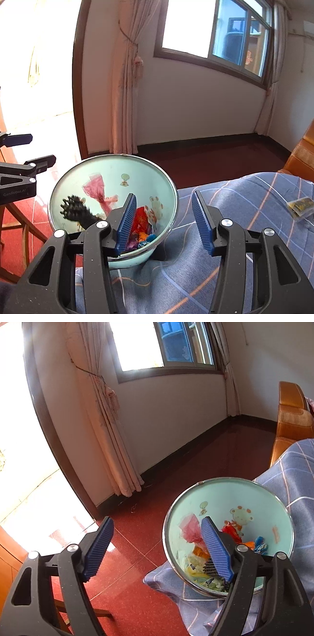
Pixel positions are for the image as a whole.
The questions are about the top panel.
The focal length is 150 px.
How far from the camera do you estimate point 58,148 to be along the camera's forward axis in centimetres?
135.8

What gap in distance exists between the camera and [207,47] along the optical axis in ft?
3.434

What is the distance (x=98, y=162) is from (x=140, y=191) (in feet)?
0.386

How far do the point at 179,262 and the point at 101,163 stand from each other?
0.240 meters

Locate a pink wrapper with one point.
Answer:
(97, 188)

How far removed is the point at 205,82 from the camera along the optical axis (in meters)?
1.192

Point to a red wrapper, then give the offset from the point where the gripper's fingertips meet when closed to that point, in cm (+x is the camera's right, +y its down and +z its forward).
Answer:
[140,221], offset (-4.5, 10.8, 18.8)

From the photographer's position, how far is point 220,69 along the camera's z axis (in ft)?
3.849

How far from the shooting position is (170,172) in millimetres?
1227

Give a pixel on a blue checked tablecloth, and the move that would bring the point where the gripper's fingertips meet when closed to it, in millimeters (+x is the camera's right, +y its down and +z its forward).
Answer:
(248, 217), offset (139, 58, 61)

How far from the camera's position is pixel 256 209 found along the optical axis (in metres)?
0.202

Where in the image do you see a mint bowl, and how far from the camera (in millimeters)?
(116,169), 322 millimeters

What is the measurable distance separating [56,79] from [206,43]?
2.171 m

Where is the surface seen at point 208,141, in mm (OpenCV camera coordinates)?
(585, -180, 1638)

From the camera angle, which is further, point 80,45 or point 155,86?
point 155,86

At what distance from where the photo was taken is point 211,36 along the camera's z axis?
98.0cm

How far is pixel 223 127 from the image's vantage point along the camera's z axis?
1.650 metres

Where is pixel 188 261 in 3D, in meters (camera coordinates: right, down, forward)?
(0.036, 0.120, 0.139)

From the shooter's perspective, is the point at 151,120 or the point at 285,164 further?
the point at 151,120

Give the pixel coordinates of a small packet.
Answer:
(300, 207)

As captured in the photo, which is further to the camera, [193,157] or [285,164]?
[193,157]

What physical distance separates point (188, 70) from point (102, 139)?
2.926 ft
